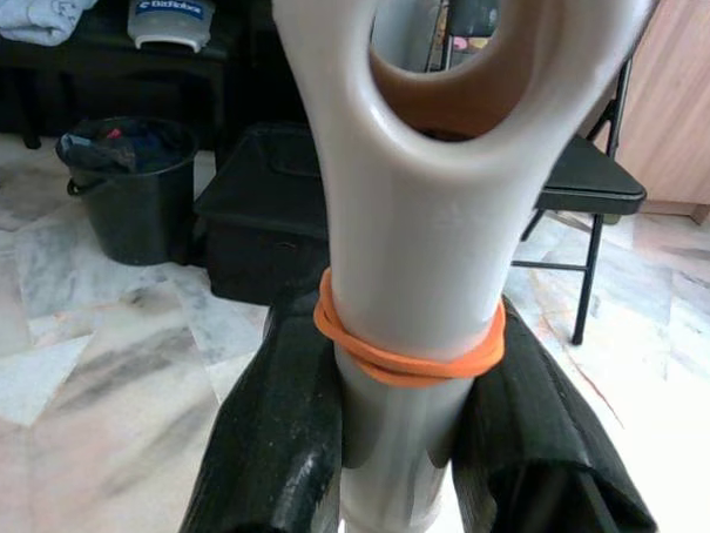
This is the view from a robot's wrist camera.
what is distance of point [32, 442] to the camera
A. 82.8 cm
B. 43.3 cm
A.
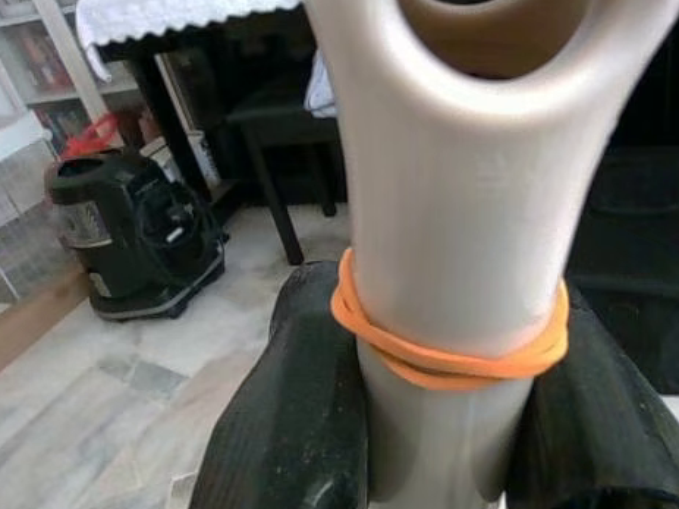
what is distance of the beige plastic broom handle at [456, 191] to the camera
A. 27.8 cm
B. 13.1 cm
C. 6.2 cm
C.
